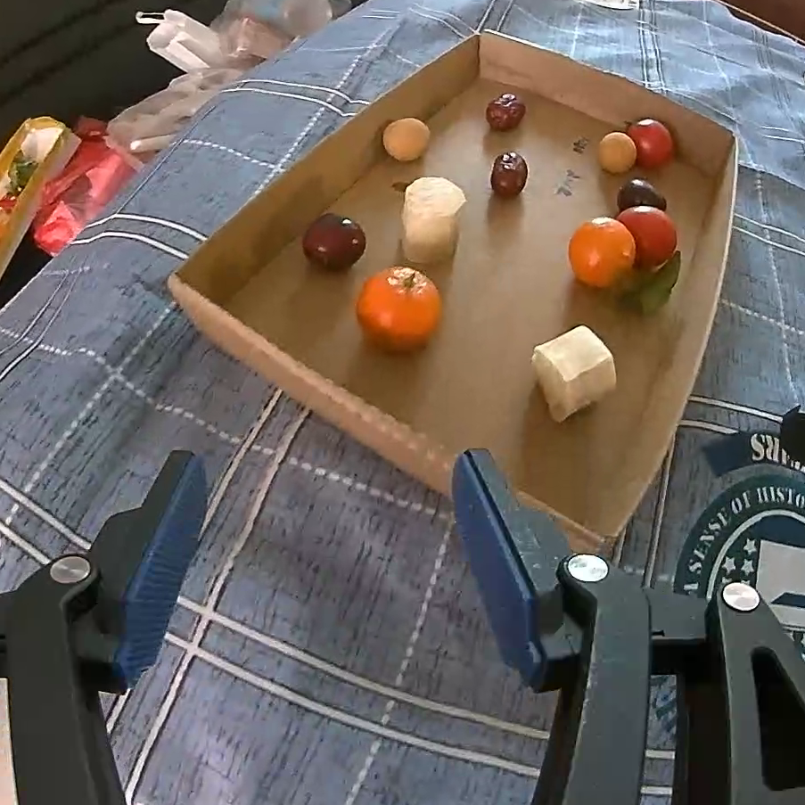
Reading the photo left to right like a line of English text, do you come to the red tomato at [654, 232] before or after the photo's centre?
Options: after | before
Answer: after
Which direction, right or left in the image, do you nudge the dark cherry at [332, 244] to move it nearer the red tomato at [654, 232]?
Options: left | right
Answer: right
